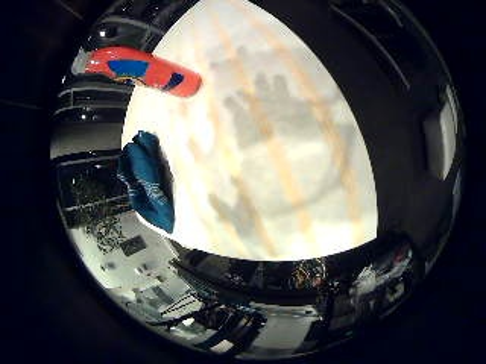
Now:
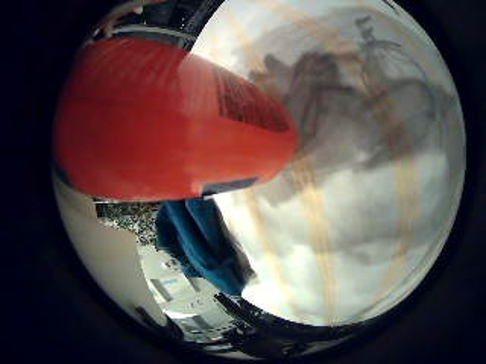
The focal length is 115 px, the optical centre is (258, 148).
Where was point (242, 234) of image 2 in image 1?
[166, 142]
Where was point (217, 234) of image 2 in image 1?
[155, 151]
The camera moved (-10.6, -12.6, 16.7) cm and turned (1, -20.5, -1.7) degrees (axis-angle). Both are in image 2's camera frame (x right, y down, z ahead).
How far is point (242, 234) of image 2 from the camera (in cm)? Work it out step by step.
Match in image 1: (166, 142)
Lens distortion: too large to triangulate
Depth by eye ≈ 12.5 cm
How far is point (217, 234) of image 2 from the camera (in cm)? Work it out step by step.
Match in image 1: (155, 151)
Lens distortion: too large to triangulate
Depth by eye ≈ 14.4 cm
